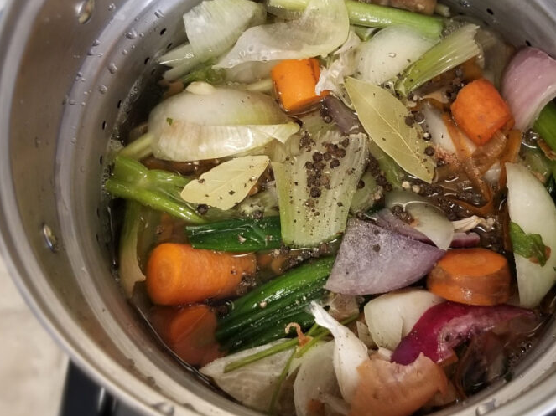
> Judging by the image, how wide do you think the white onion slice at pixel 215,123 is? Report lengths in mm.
33 millimeters
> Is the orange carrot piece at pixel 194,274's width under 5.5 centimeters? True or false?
true
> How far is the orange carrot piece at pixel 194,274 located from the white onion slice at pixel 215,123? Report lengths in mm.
70 millimeters
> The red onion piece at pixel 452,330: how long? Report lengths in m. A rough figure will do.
0.06 meters
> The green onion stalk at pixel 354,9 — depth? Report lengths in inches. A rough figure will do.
15 inches
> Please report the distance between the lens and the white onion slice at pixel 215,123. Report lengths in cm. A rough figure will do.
36 centimeters
